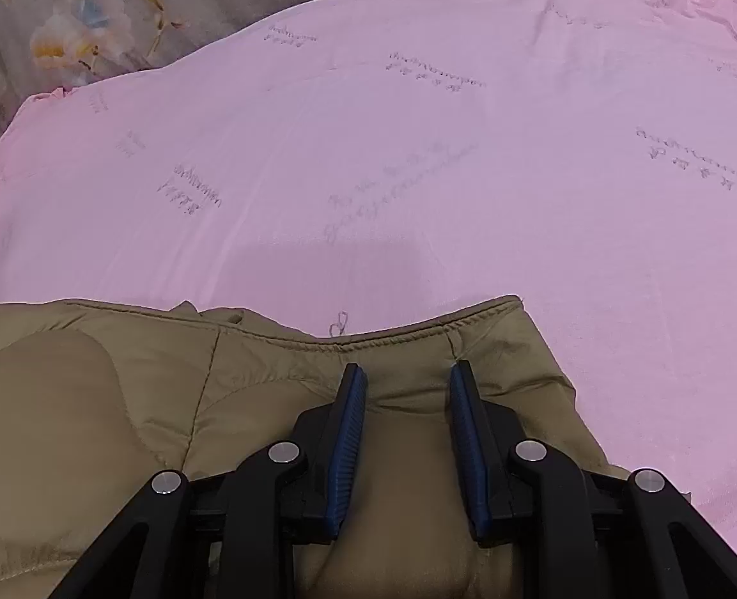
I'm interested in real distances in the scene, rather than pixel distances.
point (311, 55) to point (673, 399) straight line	0.440 meters
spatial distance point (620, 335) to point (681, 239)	0.068 meters
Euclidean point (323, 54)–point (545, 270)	0.353 meters
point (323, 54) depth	0.367 meters
